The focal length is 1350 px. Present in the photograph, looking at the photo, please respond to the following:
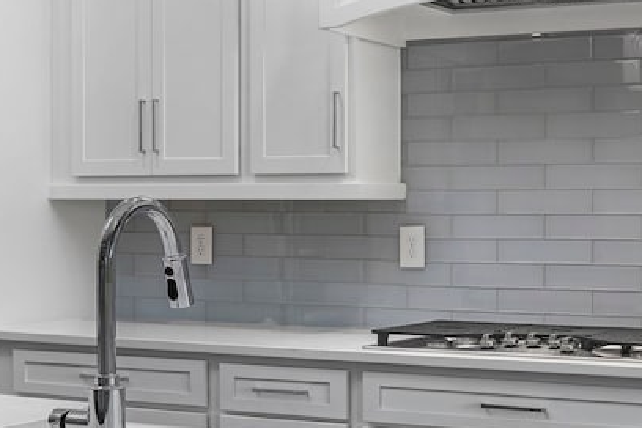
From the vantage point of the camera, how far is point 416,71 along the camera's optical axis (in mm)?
4215

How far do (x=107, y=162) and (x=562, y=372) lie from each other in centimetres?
179

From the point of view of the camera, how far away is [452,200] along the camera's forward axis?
164 inches

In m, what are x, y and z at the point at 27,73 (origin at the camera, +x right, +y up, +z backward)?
(-0.97, 0.47, -4.49)

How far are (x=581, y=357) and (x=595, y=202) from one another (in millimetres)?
721

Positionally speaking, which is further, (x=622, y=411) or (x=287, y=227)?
(x=287, y=227)

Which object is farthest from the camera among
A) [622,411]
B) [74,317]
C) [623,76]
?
[74,317]

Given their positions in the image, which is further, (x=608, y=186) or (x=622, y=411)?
(x=608, y=186)

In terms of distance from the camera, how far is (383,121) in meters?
4.11

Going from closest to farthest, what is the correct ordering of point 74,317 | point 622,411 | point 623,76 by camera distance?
point 622,411
point 623,76
point 74,317

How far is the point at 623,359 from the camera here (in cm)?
332

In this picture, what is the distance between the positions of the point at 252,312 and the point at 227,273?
17 cm

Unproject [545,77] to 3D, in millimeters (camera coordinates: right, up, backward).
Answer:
(670, 407, -4014)

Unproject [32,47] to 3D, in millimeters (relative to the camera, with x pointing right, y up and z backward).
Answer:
(-961, 553, -4502)

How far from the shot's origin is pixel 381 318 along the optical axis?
4.29 meters

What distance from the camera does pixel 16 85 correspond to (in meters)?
4.45

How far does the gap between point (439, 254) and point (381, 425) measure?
0.76 meters

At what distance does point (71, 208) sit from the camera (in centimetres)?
469

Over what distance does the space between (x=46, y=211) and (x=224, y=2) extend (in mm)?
999

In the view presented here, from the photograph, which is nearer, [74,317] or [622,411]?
[622,411]

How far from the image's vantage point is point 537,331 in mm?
3775

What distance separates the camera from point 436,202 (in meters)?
4.19

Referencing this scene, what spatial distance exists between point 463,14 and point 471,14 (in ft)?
0.08
